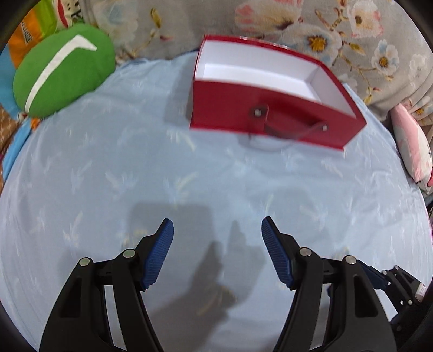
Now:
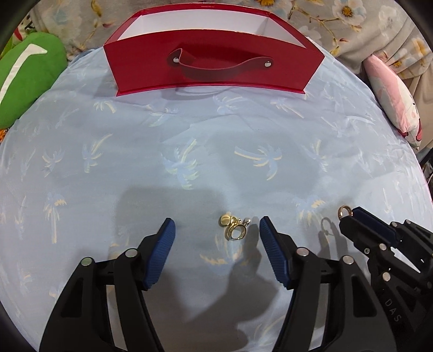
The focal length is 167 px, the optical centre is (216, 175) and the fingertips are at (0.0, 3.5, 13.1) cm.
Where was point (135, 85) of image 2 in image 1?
[210, 122]
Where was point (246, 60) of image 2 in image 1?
[311, 126]
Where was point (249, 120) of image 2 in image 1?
[307, 180]
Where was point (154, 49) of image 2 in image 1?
[241, 99]
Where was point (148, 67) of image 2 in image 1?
[229, 111]
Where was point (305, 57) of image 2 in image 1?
[353, 124]
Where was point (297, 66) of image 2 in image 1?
[345, 130]
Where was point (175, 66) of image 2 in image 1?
[255, 117]
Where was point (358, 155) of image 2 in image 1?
[376, 208]
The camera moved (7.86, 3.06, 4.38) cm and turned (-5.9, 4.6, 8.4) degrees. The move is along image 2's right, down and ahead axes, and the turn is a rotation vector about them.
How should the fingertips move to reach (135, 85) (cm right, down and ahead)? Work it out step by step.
Match in image 1: (210, 122)
Lens distortion: too large to triangulate
Estimated depth ≈ 20.0 cm
Right of the camera ≈ -12.0 cm
Down from the camera ≈ -13.5 cm
Offset = (right, down, depth) − fingertips = (-12.0, -13.5, 20.0) − (0.0, 3.5, 13.1) = (-12.0, -17.0, 6.9) cm
If I closed now, would that point be between the fingertips? no
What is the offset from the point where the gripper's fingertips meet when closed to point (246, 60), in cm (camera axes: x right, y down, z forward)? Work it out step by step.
Match in image 1: (311, 126)
Lens distortion: too large to triangulate
Estimated depth ≈ 17.6 cm
Right of the camera ≈ 3.9 cm
Down from the camera ≈ -14.9 cm
Offset = (right, down, depth) − fingertips = (3.9, -14.9, 17.6) − (0.0, 3.5, 13.1) = (3.9, -18.4, 4.5) cm
If I closed now, would that point be between the fingertips? no
